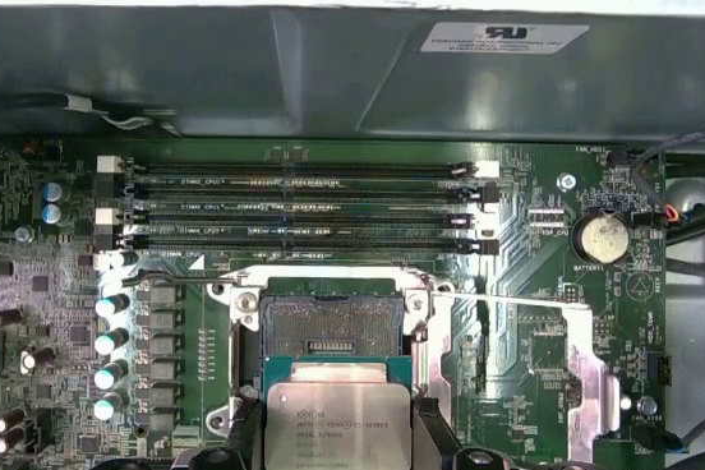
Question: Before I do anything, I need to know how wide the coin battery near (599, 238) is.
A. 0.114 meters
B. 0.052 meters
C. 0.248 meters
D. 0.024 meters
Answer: D.

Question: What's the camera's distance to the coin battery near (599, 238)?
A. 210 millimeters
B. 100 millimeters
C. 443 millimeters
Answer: A.

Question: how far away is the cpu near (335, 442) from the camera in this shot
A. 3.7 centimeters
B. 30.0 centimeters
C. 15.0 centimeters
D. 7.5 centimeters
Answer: C.

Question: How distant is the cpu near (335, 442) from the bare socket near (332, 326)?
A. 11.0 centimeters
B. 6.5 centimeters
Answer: B.

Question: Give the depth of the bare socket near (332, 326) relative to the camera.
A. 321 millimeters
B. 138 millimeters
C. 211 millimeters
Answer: C.

